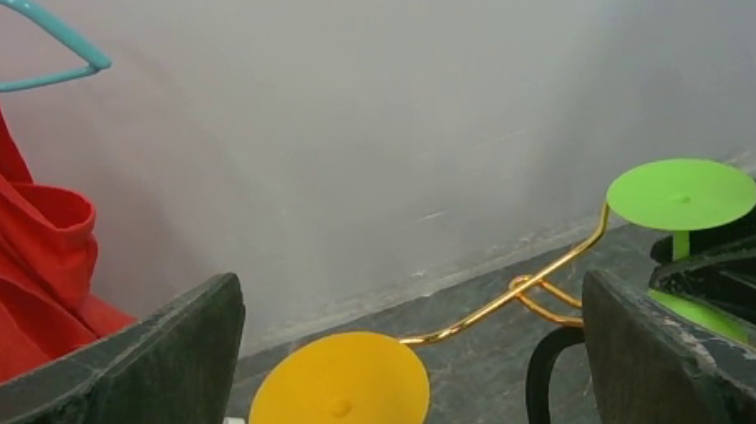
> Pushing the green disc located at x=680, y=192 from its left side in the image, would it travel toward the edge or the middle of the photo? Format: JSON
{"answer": "the edge"}
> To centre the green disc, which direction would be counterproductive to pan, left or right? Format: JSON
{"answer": "left"}
